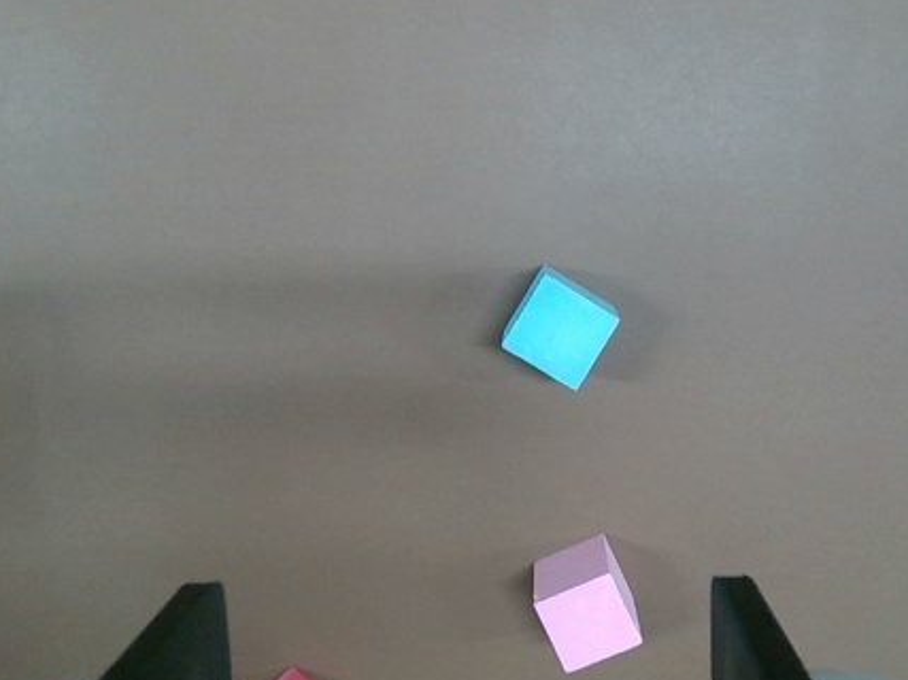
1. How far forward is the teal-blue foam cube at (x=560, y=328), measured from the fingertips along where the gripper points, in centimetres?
~39 cm
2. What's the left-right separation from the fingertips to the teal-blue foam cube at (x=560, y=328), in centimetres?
4 cm right
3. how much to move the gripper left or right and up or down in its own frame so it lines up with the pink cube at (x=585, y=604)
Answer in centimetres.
6 cm right / 21 cm down
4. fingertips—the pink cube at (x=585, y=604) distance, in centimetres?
~45 cm
